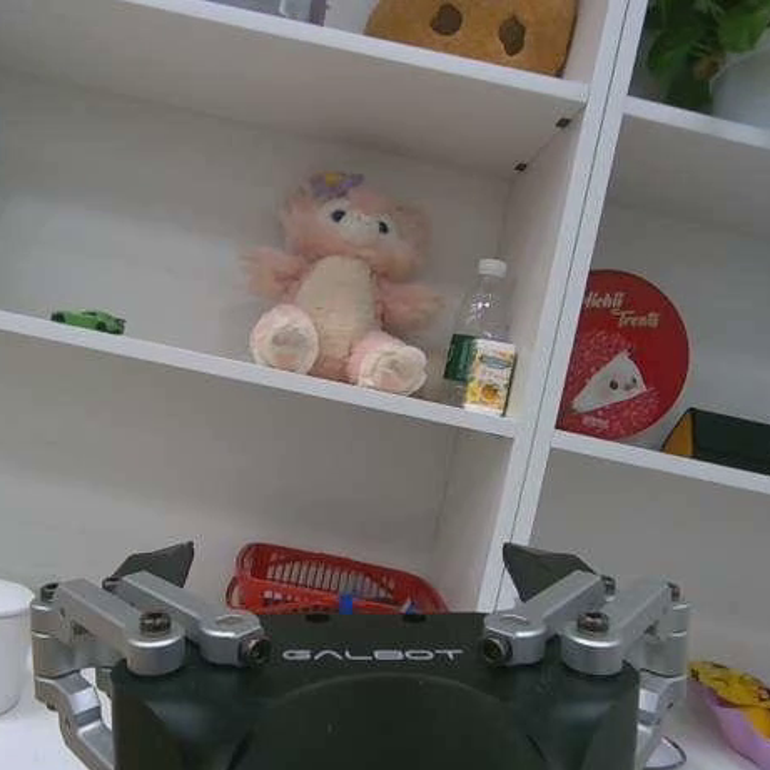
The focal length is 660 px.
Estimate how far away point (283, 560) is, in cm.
88.7
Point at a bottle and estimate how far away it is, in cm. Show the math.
Pixel: (480, 366)
Endpoints: (453, 329), (507, 339)
Size in pixels = √((507 - 453)² + (339 - 329)²) = 55 px
True size ≈ 6.3 cm
Distance = focal length · true size / size in pixels = 660 · 6.3 / 55 = 75.6 cm
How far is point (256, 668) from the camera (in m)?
0.122
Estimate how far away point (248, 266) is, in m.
0.779
